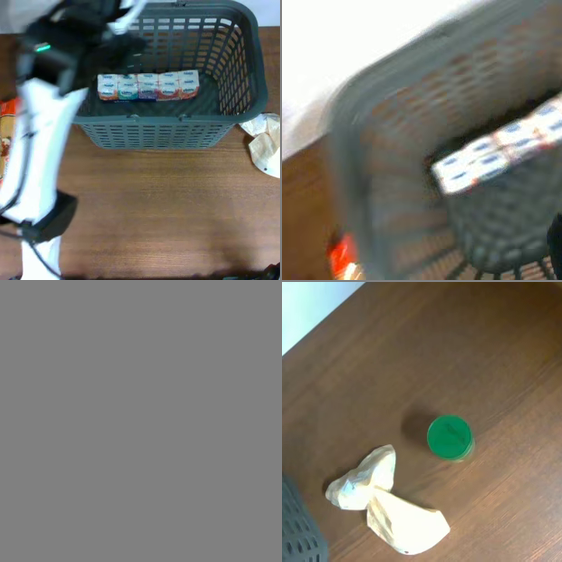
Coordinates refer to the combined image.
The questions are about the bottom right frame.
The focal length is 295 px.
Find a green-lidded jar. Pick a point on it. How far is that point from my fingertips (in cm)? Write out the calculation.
Where the fingertips would meet: at (425, 505), depth ≈ 9.5 cm
Green-lidded jar: at (450, 435), depth ≈ 43.6 cm
Ahead = object depth - fingertip depth = 43.6 - 9.5 = 34.1 cm
Right of the fingertips ≈ 3.6 cm
Down from the fingertips ≈ 2.1 cm
Distance = sqrt(ahead^2 + right^2 + down^2) = sqrt(34.1^2 + 3.6^2 + 2.1^2) = 34.4 cm
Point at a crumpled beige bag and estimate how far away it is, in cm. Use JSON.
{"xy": [384, 502], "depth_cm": 44.9}
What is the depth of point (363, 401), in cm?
57.4
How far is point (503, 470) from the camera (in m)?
0.484
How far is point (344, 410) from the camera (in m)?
0.578
